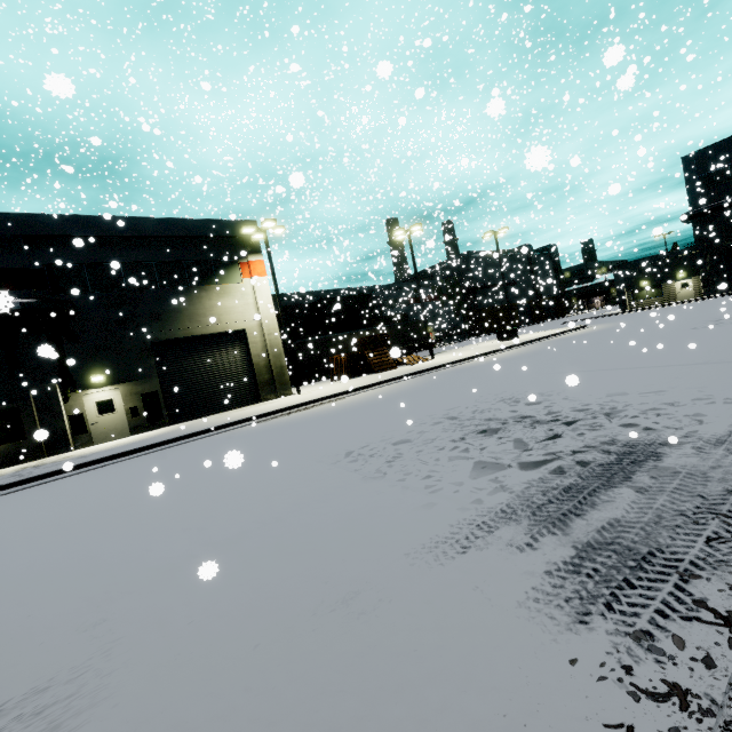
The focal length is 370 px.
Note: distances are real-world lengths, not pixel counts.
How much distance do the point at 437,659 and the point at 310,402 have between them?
14833 mm

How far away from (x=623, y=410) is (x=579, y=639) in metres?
5.66

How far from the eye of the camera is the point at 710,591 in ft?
7.95

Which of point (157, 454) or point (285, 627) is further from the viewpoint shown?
point (157, 454)

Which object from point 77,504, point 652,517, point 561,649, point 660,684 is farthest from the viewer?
point 77,504

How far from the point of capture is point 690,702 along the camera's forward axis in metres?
1.80

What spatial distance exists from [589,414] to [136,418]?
19.7 m

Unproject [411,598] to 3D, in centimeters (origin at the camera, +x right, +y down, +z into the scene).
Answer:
(36, 187, 294)

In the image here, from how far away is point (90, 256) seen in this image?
18.0 metres

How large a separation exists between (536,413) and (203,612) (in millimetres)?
6818

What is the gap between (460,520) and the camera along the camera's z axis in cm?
399

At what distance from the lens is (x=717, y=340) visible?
1212cm

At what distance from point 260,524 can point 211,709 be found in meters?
2.70

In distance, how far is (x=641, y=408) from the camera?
6578 mm

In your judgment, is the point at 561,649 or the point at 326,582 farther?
the point at 326,582

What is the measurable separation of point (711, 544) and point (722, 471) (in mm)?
1521

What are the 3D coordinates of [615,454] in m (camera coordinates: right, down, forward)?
(3.32, 1.18, 4.86)

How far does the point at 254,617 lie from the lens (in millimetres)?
3098

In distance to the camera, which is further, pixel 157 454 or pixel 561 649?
pixel 157 454

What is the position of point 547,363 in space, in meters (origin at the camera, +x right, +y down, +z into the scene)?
(7.44, -0.12, 15.02)

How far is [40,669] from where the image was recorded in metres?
3.00

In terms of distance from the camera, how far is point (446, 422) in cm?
853

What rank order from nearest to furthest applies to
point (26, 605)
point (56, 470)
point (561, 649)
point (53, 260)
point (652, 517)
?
point (561, 649), point (652, 517), point (26, 605), point (56, 470), point (53, 260)
